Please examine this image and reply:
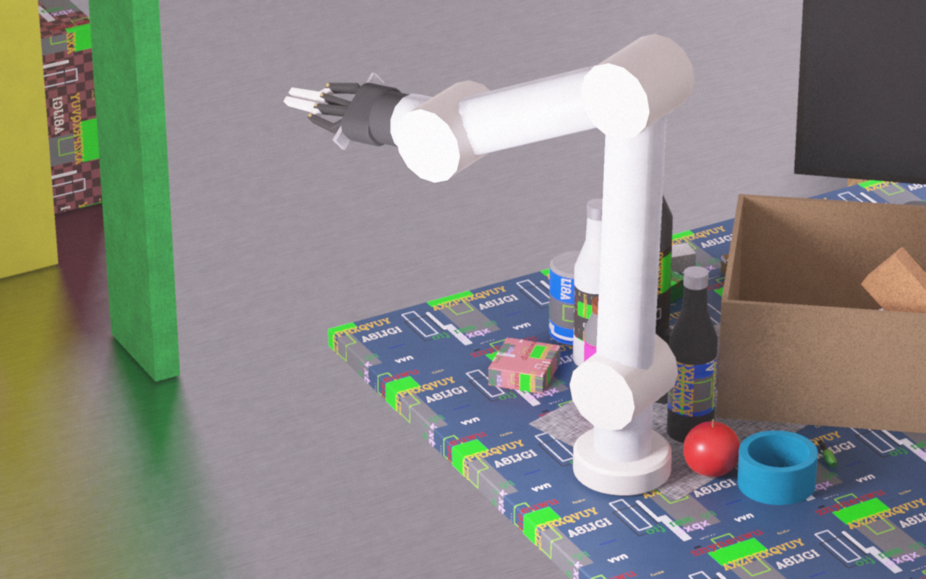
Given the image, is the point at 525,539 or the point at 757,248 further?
the point at 525,539

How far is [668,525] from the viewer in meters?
3.752

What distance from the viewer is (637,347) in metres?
3.732

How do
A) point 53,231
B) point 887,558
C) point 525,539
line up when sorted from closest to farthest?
point 887,558 → point 525,539 → point 53,231

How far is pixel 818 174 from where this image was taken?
4388 millimetres

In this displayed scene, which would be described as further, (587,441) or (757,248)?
(757,248)

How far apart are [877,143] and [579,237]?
1748mm

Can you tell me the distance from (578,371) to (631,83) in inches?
16.12

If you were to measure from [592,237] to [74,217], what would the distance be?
233.8 cm

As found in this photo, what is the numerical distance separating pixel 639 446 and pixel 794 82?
9.779ft

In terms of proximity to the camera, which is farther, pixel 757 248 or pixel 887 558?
pixel 757 248

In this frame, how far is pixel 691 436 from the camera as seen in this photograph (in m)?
3.825

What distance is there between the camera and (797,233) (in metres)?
4.153

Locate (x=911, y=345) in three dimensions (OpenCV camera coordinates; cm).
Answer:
(56.1, 7.0, 387.6)

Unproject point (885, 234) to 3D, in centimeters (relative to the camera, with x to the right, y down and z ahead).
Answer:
(56.4, -7.4, 413.4)

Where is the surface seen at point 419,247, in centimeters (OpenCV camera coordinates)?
(-8.4, -8.2, 602.4)

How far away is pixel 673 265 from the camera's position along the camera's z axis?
4.301 m

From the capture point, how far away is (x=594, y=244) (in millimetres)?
4004

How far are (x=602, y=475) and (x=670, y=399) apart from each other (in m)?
0.165

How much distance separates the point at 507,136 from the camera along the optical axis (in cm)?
366.3

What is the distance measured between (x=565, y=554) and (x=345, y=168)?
8.872ft

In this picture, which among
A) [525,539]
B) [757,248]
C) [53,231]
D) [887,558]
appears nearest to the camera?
[887,558]

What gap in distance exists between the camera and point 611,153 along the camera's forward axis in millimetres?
3616
